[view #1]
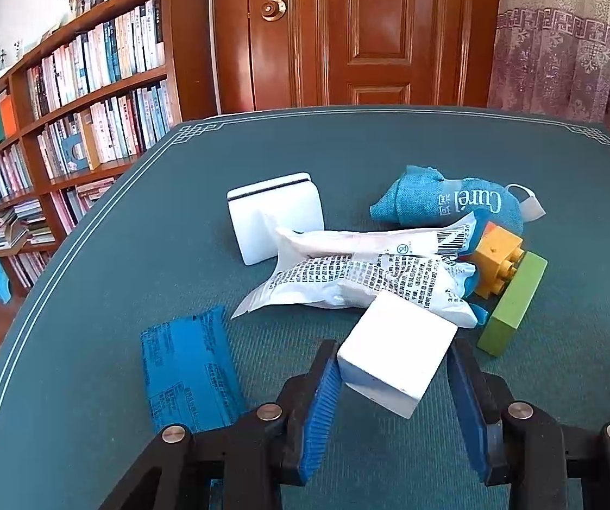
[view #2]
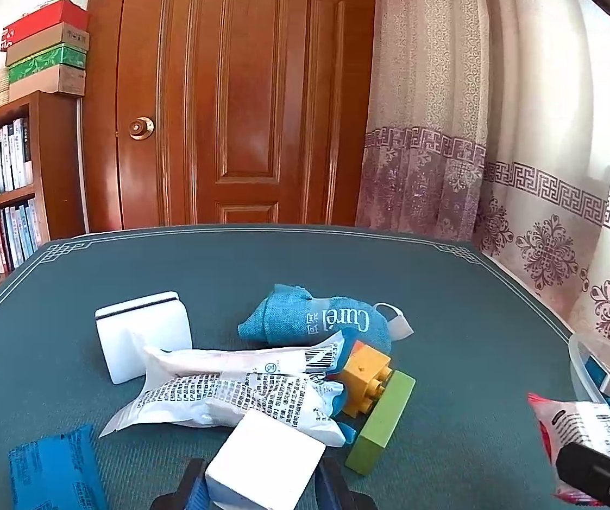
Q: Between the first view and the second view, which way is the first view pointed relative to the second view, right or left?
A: left
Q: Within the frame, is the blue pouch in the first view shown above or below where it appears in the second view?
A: above
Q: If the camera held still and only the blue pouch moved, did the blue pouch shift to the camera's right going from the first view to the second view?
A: no
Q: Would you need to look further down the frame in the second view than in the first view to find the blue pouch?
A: yes
